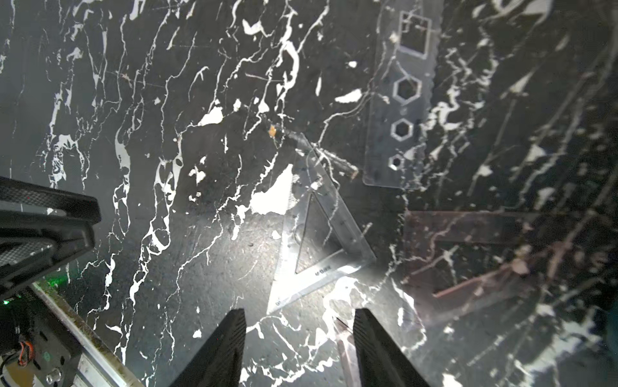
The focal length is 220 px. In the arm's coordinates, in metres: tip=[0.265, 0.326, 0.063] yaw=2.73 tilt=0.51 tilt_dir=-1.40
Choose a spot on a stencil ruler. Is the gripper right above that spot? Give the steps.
Stencil ruler: at (324, 252)
Going straight down, the gripper lands at: (324, 274)
Error right in the image ≈ 0.000 m
Error up in the image ≈ 0.013 m
Image right, in the arm's axes = (cos(yaw), sin(yaw)) = (cos(2.73), sin(2.73)) = (-0.916, 0.400)
Image up, in the arm's axes = (-sin(yaw), cos(yaw)) = (-0.400, -0.916)
Move = error right · image right + error up · image up = 0.000 · (-0.916, 0.400) + 0.013 · (-0.400, -0.916) = (-0.005, -0.012) m
New position = tip + move = (0.265, 0.326) + (-0.005, -0.012) = (0.260, 0.314) m
Distance to move = √((-0.005)² + (-0.012)²) = 0.013 m
Lined up (within 0.02 m)? 0.013 < 0.02, so yes
